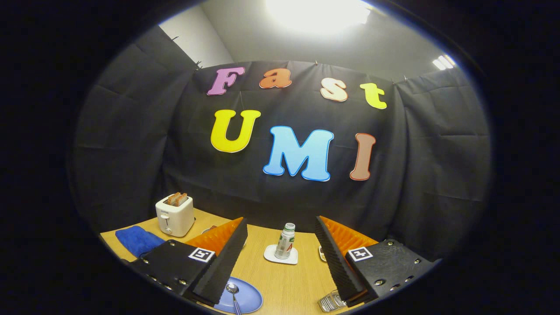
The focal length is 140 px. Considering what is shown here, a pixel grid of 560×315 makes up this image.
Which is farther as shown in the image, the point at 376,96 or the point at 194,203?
the point at 194,203

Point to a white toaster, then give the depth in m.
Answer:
(175, 215), 0.426 m

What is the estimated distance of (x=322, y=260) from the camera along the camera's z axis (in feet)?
1.48

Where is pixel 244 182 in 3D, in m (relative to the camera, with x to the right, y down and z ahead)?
(-0.217, 0.122, 0.779)

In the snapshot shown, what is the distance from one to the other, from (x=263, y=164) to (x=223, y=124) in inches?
14.95

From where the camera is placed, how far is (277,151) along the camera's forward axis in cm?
74.8

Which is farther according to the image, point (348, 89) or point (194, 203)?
point (194, 203)

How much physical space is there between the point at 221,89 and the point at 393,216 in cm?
148.5

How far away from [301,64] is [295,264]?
124.6cm

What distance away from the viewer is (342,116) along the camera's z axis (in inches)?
27.73

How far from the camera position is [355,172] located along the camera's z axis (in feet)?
2.29

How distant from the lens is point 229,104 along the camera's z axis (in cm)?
79.1

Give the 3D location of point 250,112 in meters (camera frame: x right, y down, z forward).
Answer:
(-0.192, -0.336, 0.770)

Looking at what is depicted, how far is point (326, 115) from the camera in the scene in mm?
716

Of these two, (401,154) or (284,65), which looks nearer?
(401,154)

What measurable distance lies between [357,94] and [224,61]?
65.96 inches

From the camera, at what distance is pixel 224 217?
0.80m

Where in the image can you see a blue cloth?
(138,239)

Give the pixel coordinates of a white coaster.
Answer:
(270, 253)

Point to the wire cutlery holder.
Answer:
(330,301)

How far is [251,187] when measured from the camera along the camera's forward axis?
30.44 inches

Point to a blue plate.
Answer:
(247, 300)
